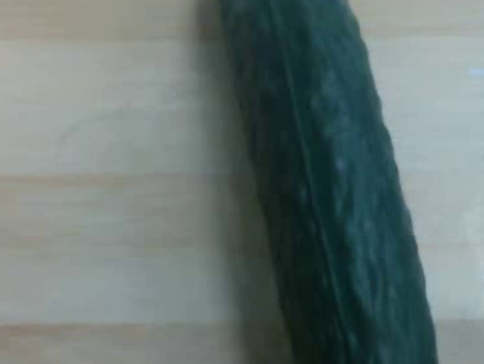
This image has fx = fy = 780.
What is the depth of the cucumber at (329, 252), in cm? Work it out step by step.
True size ~ 3.7 cm
Endpoints: (274, 265), (412, 234)
Size in the image = sqrt((412 - 274)**2 + (265 - 234)**2) = 141 px
Depth = focal length * true size / size in the image = 780 * 3.7 / 141 = 20.5 cm
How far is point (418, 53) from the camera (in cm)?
25.6
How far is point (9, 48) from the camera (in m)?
0.255
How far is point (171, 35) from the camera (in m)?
0.257
